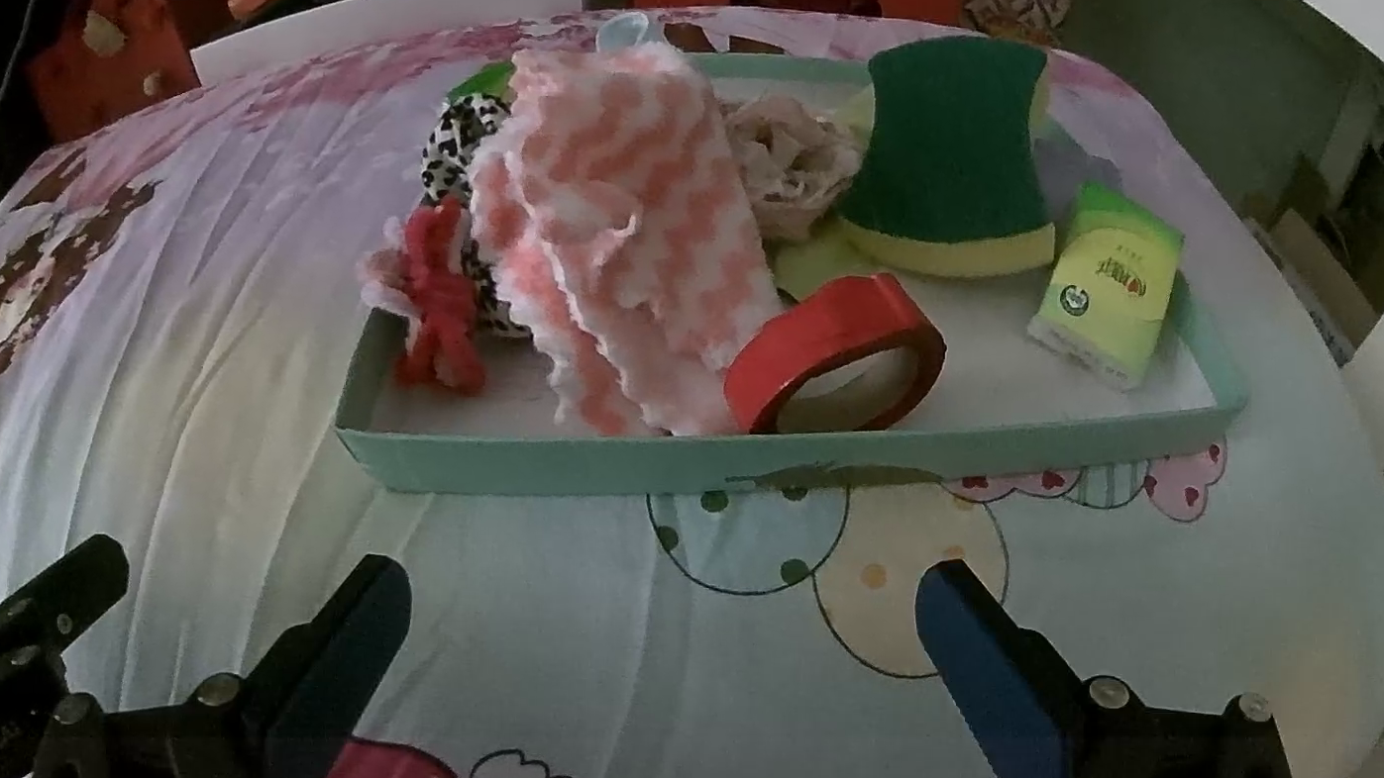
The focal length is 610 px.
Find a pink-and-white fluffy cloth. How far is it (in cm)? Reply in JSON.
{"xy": [610, 213], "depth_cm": 13.6}
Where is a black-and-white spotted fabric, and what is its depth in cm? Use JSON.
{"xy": [468, 120], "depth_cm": 19.8}
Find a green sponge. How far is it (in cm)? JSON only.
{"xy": [946, 195], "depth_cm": 18.0}
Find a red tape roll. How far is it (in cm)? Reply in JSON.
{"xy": [858, 316], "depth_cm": 13.0}
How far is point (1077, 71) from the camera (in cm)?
37.9
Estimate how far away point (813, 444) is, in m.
0.143
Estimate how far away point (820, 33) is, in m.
0.385
